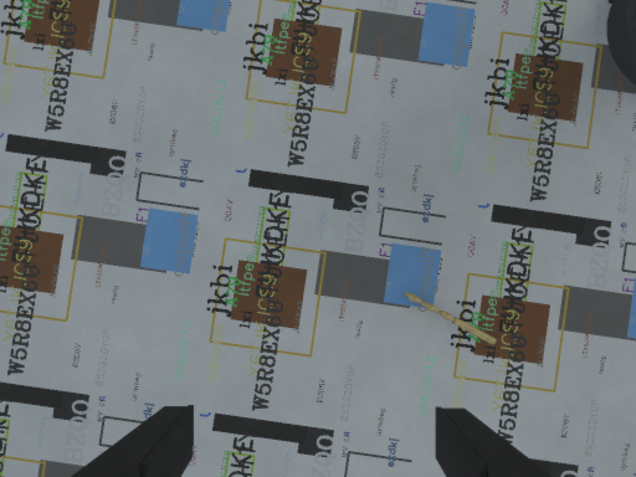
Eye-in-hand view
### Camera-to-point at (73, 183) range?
Maybe 27.0 centimetres.

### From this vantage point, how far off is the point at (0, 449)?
Somewhere near 26.8 centimetres.

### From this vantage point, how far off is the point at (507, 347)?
Roughly 27.0 centimetres.

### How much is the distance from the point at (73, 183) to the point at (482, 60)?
It comes to 28.3 centimetres.

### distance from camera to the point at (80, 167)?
Maybe 27.0 centimetres.

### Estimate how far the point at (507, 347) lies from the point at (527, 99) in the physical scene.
It's about 16.4 centimetres.

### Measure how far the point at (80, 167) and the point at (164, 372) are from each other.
That's roughly 14.6 centimetres.

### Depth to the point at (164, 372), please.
I'd say 26.9 centimetres.

